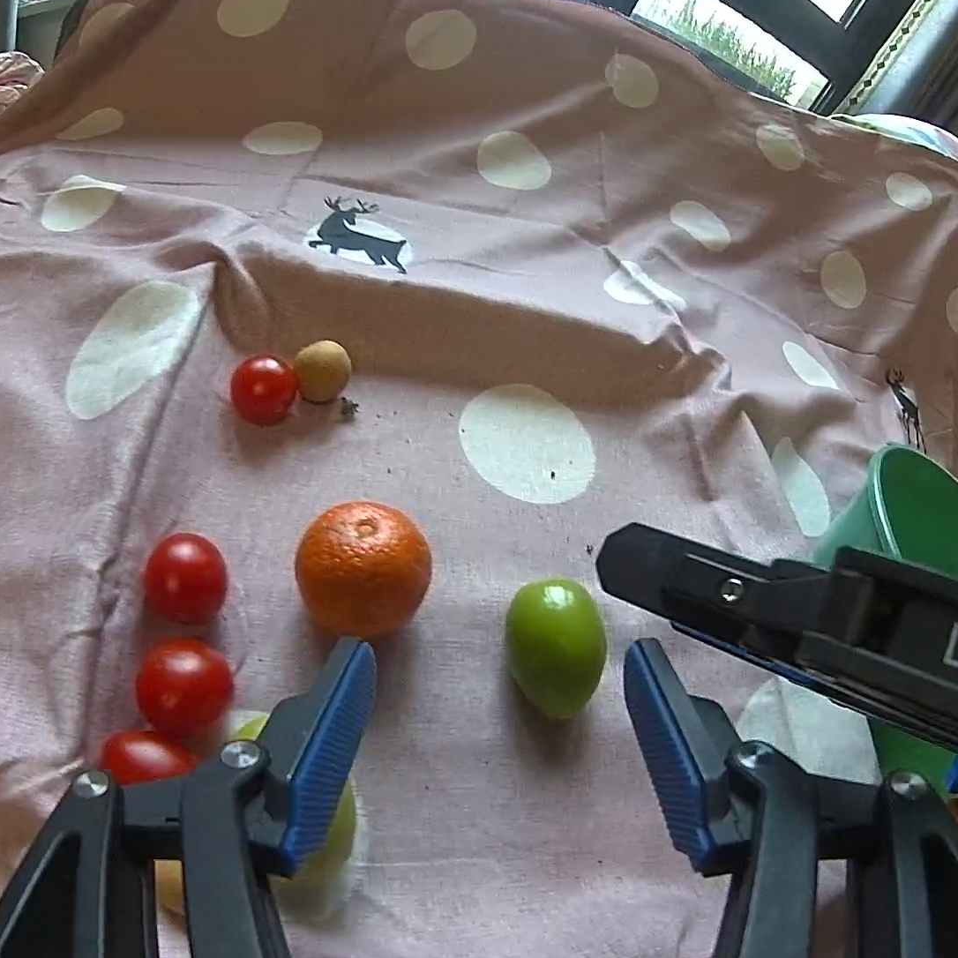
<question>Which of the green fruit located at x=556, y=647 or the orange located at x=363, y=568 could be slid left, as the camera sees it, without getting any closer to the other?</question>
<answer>The orange.</answer>
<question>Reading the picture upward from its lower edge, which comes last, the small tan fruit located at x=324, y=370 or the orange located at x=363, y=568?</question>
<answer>The small tan fruit.</answer>
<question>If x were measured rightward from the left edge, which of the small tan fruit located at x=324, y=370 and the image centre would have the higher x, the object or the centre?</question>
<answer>The centre.</answer>
